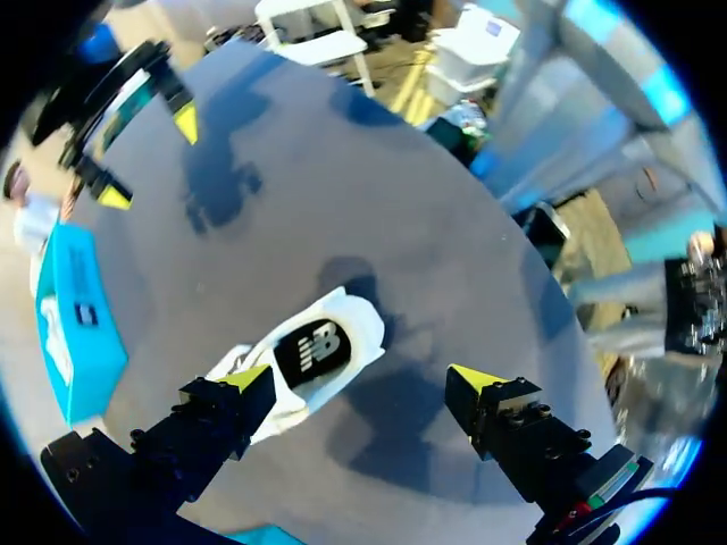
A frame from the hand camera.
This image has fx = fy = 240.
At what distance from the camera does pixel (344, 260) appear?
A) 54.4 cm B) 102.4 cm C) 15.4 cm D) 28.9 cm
D
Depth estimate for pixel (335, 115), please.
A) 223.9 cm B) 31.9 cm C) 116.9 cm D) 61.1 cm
B
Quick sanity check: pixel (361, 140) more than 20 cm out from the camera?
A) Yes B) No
A
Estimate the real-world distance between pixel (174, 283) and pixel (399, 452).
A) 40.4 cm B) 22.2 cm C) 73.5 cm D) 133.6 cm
A
